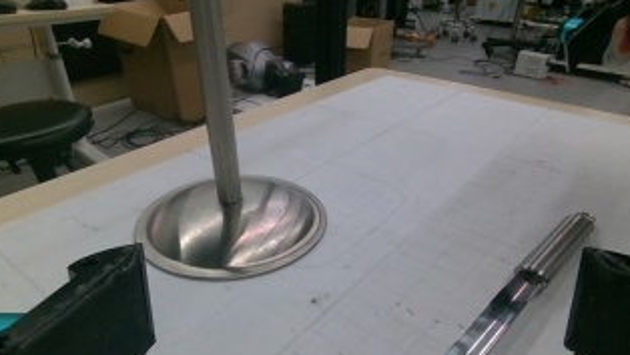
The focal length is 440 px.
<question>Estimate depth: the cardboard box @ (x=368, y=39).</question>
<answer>~249 cm.</answer>
